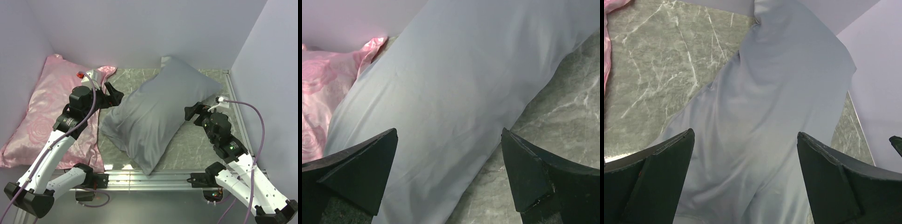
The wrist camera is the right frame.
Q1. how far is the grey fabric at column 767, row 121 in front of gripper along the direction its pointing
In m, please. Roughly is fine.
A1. 0.10 metres

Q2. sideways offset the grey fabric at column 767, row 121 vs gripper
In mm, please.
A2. 29 millimetres to the right

